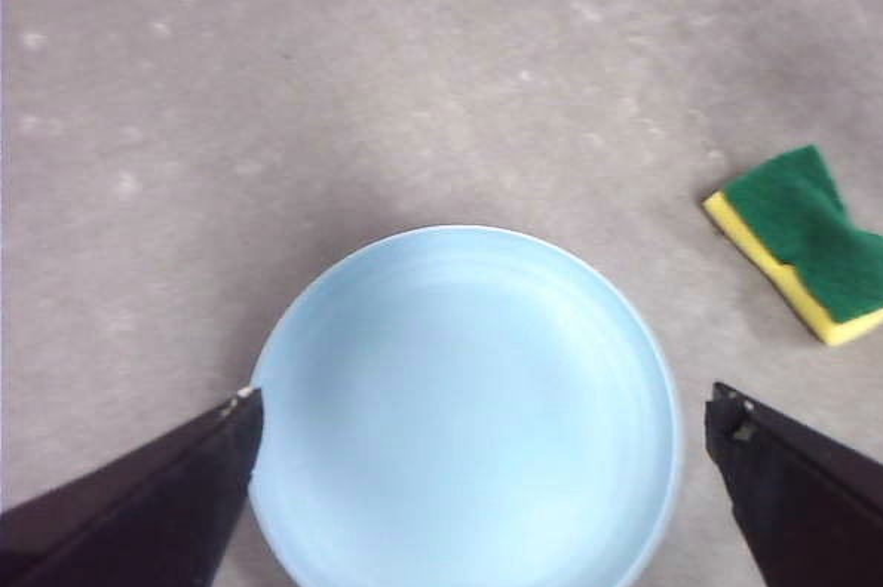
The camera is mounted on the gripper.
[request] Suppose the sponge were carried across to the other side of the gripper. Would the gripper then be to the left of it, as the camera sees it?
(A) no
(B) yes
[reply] (A)
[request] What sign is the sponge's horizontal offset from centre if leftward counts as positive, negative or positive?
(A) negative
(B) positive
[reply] (A)
